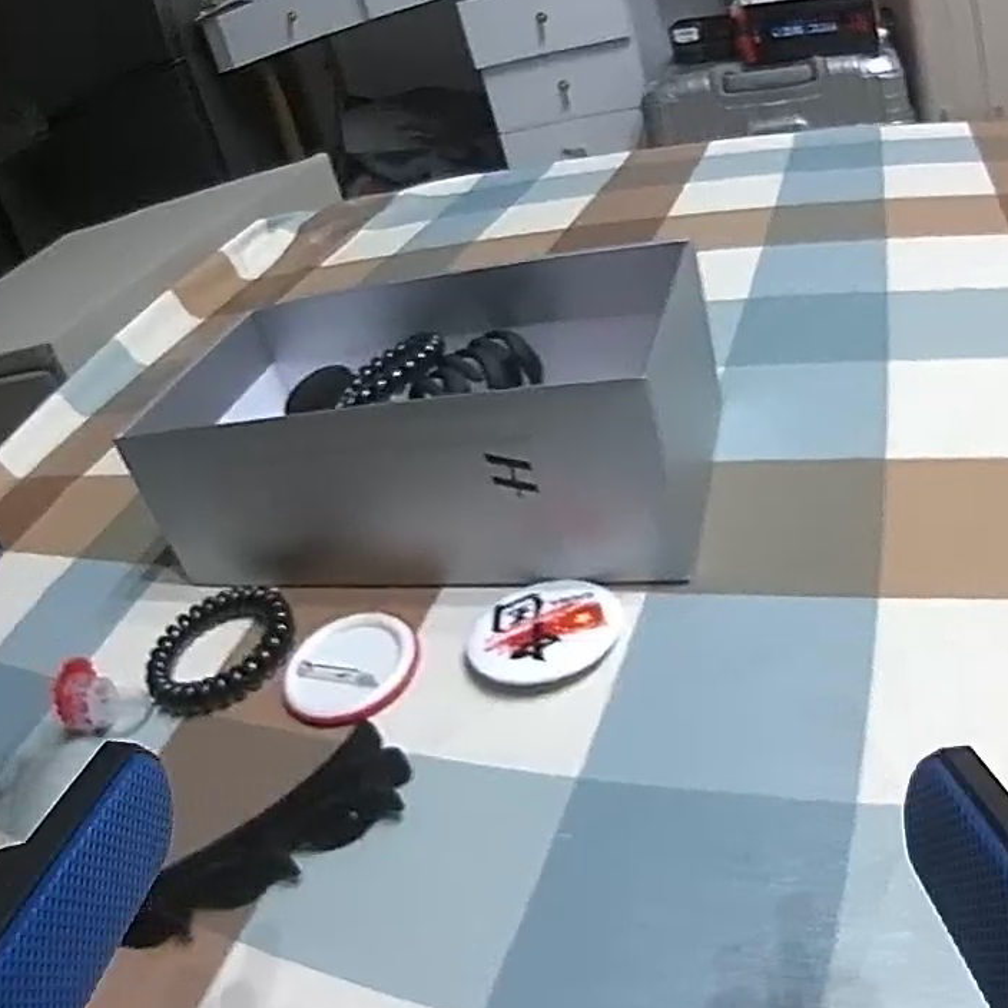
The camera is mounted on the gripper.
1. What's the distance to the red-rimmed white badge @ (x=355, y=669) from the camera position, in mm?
242
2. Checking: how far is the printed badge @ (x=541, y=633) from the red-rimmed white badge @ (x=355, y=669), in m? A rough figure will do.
0.06
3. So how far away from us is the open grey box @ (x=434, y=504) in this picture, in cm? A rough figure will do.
25
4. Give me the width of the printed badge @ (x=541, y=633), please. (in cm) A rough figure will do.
4
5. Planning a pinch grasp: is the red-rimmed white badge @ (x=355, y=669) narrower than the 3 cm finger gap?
no
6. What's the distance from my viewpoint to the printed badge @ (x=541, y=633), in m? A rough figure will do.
0.23
